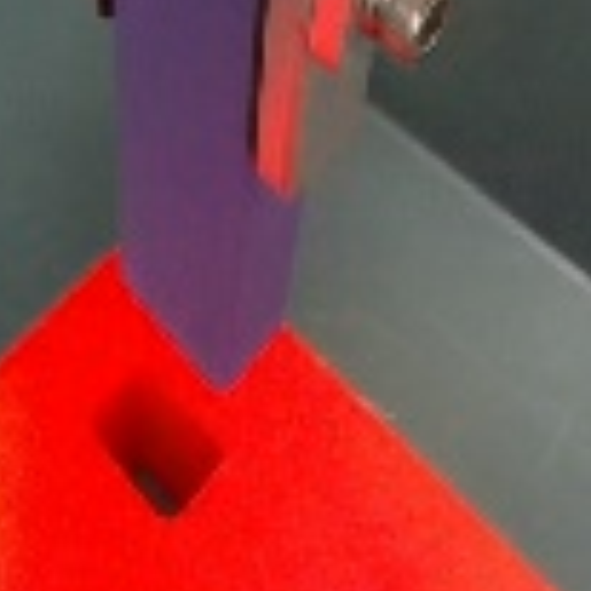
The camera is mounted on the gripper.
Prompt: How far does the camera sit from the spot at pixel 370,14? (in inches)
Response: Roughly 4.5 in from the viewpoint.

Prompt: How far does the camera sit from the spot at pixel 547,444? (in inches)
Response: 13.0 in from the camera.

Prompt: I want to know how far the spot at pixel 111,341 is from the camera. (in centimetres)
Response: I'd estimate 26.6 cm.

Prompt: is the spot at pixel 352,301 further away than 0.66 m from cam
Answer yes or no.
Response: no

